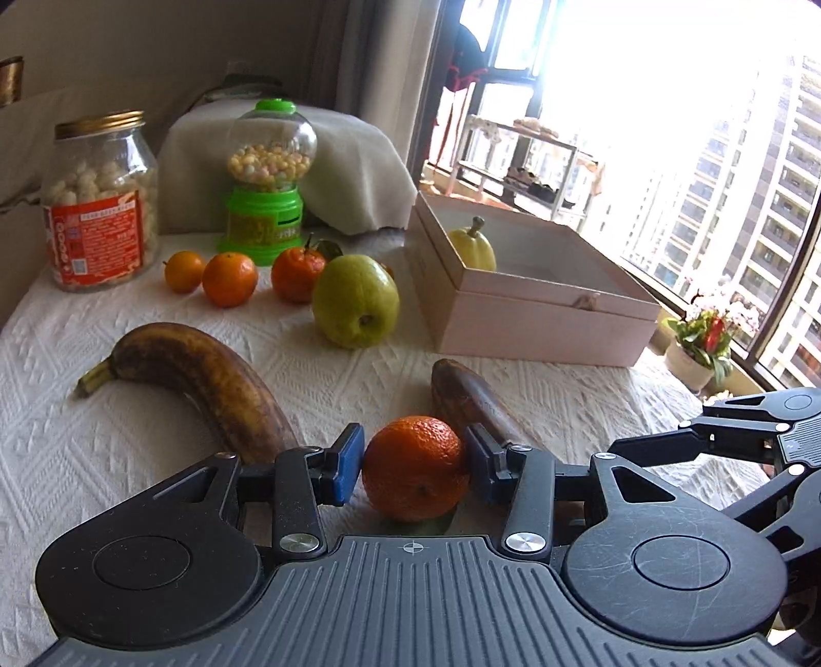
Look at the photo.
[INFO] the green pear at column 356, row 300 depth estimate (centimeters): 22.5
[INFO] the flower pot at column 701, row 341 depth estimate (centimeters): 127.5
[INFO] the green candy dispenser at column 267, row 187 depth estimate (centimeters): 29.9
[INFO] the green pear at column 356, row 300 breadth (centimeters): 5.5
